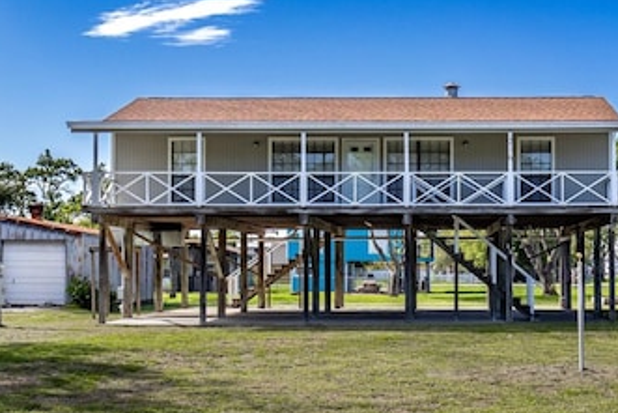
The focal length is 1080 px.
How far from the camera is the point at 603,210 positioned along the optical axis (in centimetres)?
2397

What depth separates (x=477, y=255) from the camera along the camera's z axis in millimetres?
58038

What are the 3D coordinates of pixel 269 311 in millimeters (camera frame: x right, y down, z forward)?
(-1090, 2942, 30607)

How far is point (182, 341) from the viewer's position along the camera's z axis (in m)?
19.7

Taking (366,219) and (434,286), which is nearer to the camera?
(366,219)

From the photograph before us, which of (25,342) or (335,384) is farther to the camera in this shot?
(25,342)

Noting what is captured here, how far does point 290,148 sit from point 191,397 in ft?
47.6

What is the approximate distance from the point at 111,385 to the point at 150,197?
41.5 ft

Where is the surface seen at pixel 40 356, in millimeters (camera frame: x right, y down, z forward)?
(-4112, 2289, 16958)

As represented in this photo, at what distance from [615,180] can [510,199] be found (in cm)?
240

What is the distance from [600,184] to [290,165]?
7515 mm

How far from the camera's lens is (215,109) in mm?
27505

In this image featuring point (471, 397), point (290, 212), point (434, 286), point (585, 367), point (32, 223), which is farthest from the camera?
point (434, 286)

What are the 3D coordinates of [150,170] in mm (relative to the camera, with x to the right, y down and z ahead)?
(-3812, -860, 26346)

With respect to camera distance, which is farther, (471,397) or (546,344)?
(546,344)

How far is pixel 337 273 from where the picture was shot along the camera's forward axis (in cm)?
3405

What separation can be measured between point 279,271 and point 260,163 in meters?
3.37

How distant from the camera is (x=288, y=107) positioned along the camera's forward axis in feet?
89.7

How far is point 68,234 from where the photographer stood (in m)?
34.7

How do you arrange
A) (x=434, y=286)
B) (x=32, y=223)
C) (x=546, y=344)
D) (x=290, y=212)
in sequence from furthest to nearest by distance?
(x=434, y=286), (x=32, y=223), (x=290, y=212), (x=546, y=344)

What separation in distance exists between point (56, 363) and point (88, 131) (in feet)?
33.2

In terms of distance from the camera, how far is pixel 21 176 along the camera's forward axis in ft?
202

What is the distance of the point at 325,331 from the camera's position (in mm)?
21860
